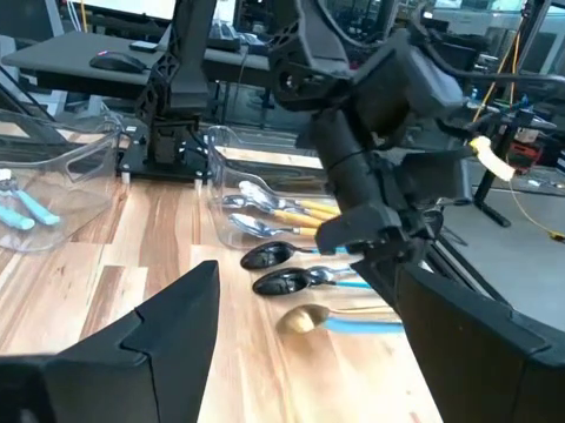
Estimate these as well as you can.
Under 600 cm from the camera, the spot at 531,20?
yes

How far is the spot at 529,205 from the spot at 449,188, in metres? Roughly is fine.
Somewhere around 3.83 m.

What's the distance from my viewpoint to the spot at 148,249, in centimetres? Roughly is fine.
Estimated at 44 cm.

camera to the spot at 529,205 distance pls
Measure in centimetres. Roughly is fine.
Its depth is about 348 cm.

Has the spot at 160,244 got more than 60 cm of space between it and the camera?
no

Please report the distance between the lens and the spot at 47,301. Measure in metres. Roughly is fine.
That's 0.34 m.

